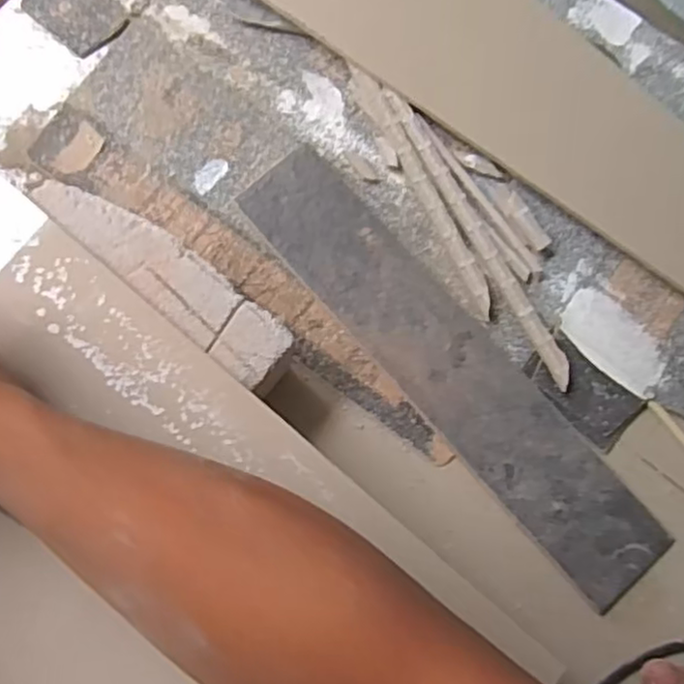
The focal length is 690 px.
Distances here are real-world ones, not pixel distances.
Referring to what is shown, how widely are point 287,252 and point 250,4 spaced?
8.17 inches

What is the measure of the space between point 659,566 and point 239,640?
0.365 meters

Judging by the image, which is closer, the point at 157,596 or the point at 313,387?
the point at 157,596

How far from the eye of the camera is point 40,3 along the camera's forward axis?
547mm

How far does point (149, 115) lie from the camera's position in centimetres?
53.7

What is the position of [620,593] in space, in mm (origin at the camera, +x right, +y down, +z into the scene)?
(196, 177, 485)

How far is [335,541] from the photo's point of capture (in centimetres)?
26.6

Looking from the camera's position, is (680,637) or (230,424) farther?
(680,637)

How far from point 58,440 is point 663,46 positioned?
535mm

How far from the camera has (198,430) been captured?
419mm

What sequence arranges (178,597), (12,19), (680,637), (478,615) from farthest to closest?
(12,19)
(680,637)
(478,615)
(178,597)

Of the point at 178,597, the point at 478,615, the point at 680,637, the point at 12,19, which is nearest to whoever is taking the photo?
the point at 178,597

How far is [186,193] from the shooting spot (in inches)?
20.75

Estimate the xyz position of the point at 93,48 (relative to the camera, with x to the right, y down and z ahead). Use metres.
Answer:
(-0.197, -0.233, 0.545)

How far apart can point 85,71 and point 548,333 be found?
41.2 centimetres

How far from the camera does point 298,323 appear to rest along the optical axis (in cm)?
51.3

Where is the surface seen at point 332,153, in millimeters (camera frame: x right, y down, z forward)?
(-8, -146, 532)

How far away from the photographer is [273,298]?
51.4 cm

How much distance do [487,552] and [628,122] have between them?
35.2 cm

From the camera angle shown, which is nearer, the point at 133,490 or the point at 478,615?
the point at 133,490

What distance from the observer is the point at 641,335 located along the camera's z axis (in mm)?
517

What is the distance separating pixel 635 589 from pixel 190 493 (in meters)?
0.365

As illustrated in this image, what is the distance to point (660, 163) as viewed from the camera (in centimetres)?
53.7
